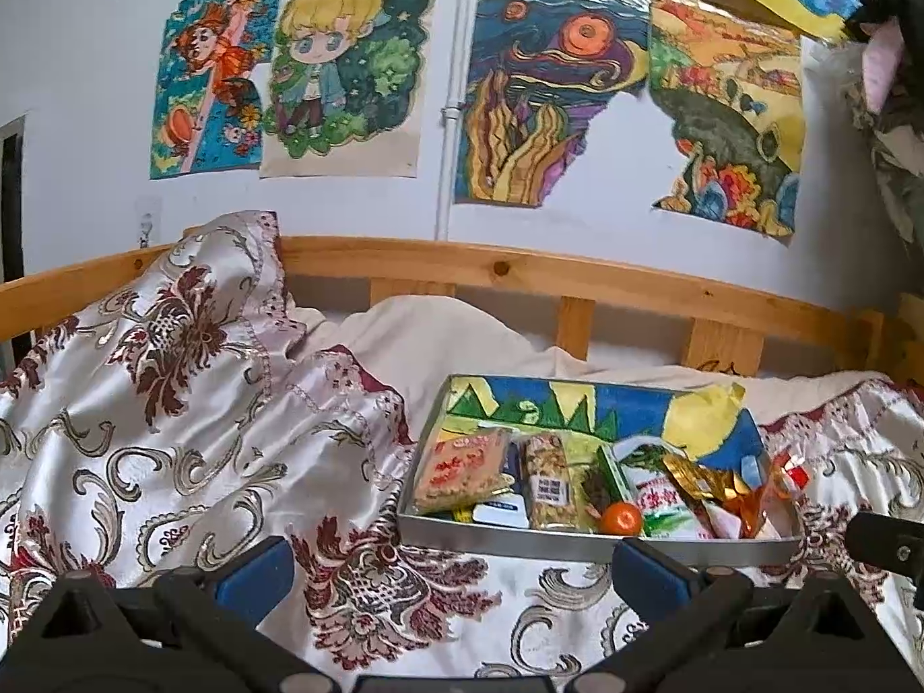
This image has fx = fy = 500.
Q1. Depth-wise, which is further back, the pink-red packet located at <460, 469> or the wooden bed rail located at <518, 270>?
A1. the wooden bed rail

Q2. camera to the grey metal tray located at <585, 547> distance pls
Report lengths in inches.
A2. ~14.8 inches

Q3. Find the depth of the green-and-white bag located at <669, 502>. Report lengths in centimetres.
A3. ~41.1 centimetres

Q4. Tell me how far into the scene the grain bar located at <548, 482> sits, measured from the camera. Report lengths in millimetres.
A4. ~424 millimetres

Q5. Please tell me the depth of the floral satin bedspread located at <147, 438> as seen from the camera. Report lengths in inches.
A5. ~14.9 inches

